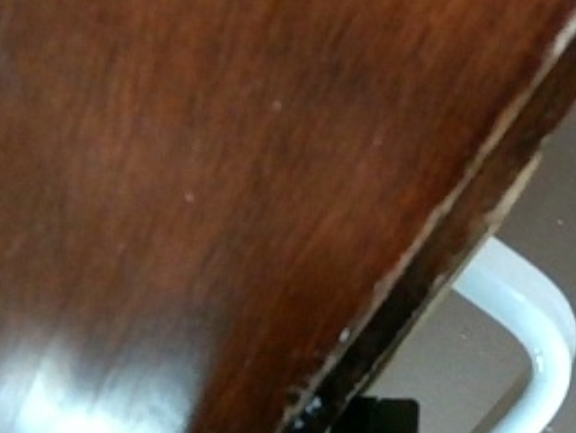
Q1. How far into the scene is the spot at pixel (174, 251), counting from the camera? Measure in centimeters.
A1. The distance between the lens and the spot at pixel (174, 251) is 10.8 centimeters.

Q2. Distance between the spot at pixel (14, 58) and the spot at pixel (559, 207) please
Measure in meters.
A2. In the real scene, the spot at pixel (14, 58) and the spot at pixel (559, 207) are separated by 0.236 meters, point to point.

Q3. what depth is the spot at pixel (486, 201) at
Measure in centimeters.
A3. The spot at pixel (486, 201) is at a depth of 9.7 centimeters.

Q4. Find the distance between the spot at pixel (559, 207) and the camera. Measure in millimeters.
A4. Looking through the camera, the spot at pixel (559, 207) is about 302 millimeters away.

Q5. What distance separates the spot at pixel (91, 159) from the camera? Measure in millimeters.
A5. From the lens, the spot at pixel (91, 159) is about 108 millimeters away.

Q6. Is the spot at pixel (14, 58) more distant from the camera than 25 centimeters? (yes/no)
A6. no

